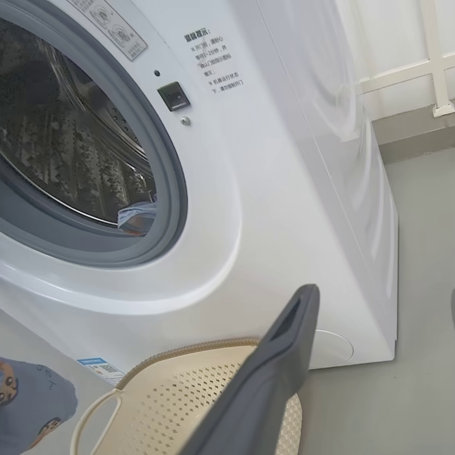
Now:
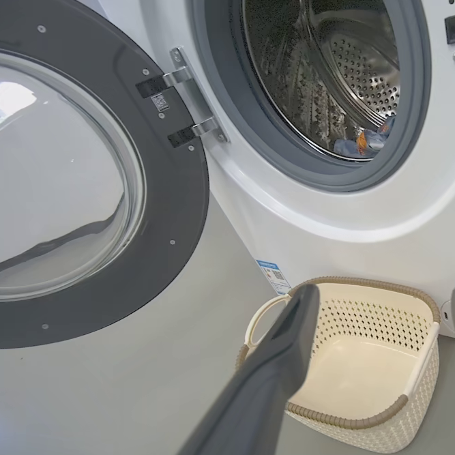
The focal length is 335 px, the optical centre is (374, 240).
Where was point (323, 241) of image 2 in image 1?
[139, 319]
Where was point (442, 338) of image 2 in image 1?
[298, 374]
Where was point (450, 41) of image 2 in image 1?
[172, 109]
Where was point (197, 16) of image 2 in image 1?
out of view
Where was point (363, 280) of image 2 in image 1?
[198, 345]
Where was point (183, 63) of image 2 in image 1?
out of view
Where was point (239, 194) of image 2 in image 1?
[22, 295]
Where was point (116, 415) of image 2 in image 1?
out of view
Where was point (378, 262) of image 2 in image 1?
[204, 323]
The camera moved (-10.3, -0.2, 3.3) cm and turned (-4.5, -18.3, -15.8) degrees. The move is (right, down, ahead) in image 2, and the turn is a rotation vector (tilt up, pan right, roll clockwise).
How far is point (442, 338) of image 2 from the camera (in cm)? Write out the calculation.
In image 1: (298, 374)
Lens distortion: small
With the camera's turn undone = (298, 374) rotated by (4.5, 18.3, 15.8) degrees = (378, 331)
Parallax in x = 378 - 442 = -64 px
Pixels from centre = 378 - 374 = 4 px
Depth = (focal length * move right - pixels from centre * move ahead) / parallax = (335 * (-10.3) - 4 * 3.3) / (-64) = (-3450.5 - 13.2) / (-64) = -3463.7 / (-64) = 54.1 cm
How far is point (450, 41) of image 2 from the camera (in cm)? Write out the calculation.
In image 1: (172, 109)
Lens distortion: small
With the camera's turn undone = (172, 109) rotated by (4.5, 18.3, 15.8) degrees = (334, 61)
Parallax in x = 334 - 450 = -116 px
Pixels from centre = 334 - 374 = -40 px
Depth = (focal length * move right - pixels from centre * move ahead) / parallax = (335 * (-10.3) - (-40) * 3.3) / (-116) = (-3450.5 - (-132)) / (-116) = -3318.5 / (-116) = 28.6 cm
